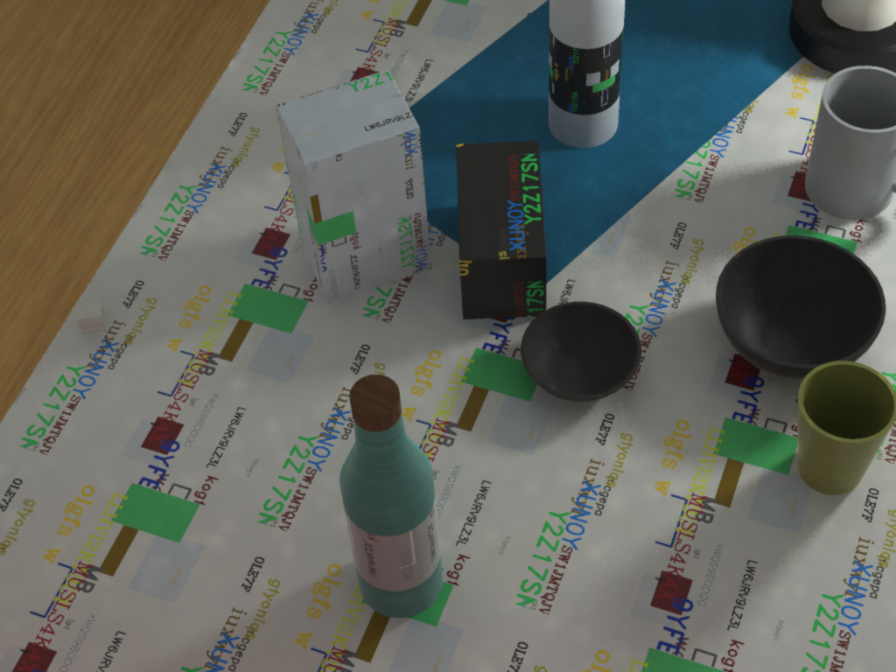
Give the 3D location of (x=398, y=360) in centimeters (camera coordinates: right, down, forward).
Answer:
(-3.8, 1.9, 125.7)

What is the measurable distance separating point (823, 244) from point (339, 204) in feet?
1.224

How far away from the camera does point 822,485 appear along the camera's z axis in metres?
1.159

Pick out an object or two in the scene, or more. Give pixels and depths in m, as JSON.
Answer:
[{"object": "bowl", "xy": [799, 304], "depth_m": 1.266}, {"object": "cup", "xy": [843, 414], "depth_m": 1.169}]

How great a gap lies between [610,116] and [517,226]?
0.602 ft

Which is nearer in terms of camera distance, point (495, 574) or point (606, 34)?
point (495, 574)

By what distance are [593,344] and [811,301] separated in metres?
0.175

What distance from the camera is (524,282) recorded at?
48.81 inches

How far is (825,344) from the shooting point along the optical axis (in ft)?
4.079

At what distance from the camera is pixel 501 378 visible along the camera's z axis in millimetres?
1243

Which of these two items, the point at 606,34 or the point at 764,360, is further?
the point at 606,34

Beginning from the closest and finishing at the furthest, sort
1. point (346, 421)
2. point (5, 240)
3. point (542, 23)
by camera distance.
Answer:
point (346, 421)
point (542, 23)
point (5, 240)

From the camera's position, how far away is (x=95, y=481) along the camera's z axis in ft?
3.948

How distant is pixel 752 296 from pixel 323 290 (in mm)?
339

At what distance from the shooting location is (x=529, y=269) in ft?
4.026

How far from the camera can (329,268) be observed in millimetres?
1259

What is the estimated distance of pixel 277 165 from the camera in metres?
1.385

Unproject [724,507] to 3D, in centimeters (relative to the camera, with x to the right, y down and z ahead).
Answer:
(19.9, 12.4, 116.6)
